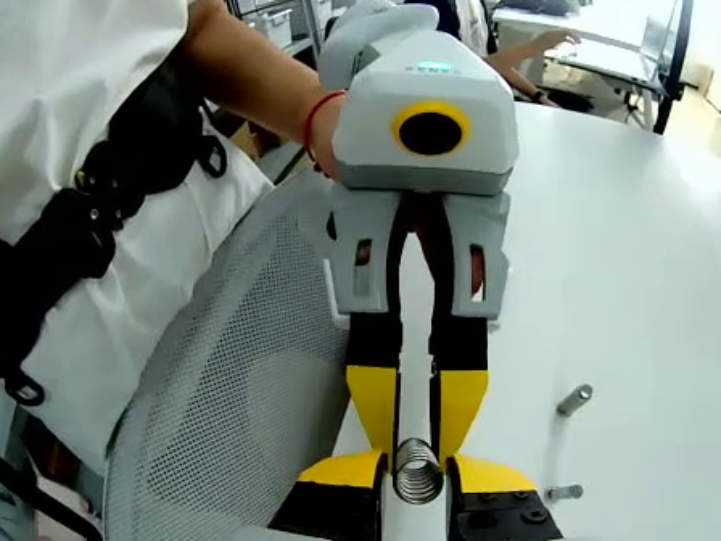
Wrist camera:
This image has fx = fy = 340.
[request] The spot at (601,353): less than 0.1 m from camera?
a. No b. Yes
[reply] a.
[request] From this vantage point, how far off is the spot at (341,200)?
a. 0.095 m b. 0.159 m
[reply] b.
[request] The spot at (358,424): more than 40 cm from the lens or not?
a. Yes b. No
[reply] b.
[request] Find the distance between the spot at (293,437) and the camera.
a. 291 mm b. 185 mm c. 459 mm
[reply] a.
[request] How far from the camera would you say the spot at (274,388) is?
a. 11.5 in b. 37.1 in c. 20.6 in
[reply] a.
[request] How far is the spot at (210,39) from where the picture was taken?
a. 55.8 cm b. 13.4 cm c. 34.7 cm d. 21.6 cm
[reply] d.
